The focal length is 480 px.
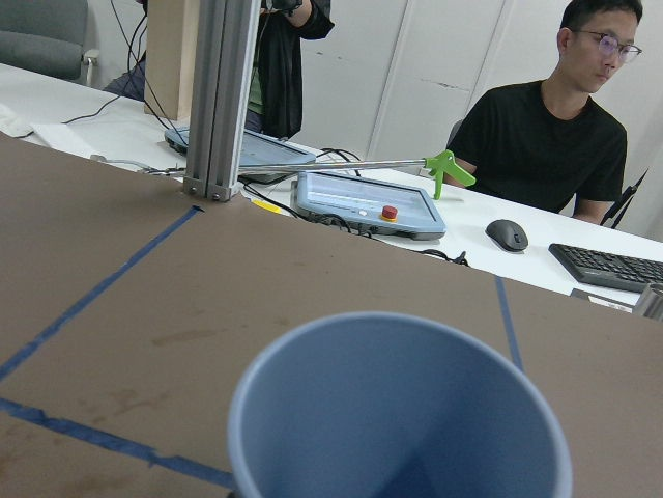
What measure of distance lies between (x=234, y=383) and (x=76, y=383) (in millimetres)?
110

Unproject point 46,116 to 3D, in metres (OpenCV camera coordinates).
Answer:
(-0.654, -0.298, 1.090)

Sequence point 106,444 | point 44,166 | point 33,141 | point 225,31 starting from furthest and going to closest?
point 33,141 > point 44,166 > point 225,31 > point 106,444

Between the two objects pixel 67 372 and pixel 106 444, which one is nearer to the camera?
pixel 106 444

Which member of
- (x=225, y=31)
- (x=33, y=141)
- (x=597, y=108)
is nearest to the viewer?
(x=225, y=31)

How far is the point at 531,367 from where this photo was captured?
473mm

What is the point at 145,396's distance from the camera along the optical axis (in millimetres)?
339

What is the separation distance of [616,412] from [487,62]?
2.151 m

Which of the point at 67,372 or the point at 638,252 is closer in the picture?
the point at 67,372

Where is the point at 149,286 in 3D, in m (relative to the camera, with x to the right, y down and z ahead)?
(-0.172, 0.037, 0.450)

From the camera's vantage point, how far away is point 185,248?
525 millimetres

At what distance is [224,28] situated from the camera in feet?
1.776

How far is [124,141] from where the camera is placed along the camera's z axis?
3.456ft

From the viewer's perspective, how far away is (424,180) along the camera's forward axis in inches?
48.37

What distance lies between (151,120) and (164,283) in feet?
2.948

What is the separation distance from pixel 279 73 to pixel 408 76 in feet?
3.328

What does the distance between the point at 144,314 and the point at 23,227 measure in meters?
0.188

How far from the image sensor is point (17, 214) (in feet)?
1.668

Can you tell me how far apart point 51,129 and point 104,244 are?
26.54 inches

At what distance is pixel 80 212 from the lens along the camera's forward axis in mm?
542

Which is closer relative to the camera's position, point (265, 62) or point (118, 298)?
point (118, 298)

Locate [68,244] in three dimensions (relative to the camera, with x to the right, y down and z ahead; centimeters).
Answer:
(-26.6, -0.3, 48.2)

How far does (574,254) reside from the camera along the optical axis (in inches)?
39.17
